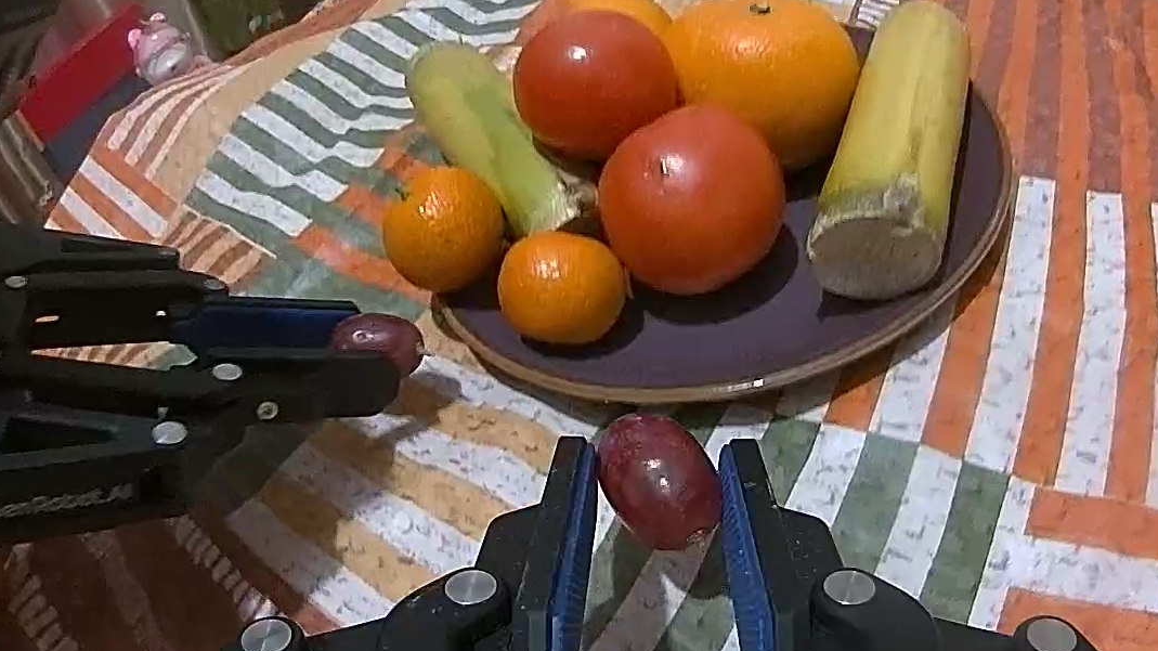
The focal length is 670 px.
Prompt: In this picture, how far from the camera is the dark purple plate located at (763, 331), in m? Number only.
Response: 0.175

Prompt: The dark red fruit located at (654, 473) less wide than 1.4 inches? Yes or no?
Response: yes

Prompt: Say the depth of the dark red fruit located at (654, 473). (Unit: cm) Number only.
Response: 11.2

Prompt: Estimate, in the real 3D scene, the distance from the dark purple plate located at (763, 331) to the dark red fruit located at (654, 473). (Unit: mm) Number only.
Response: 73

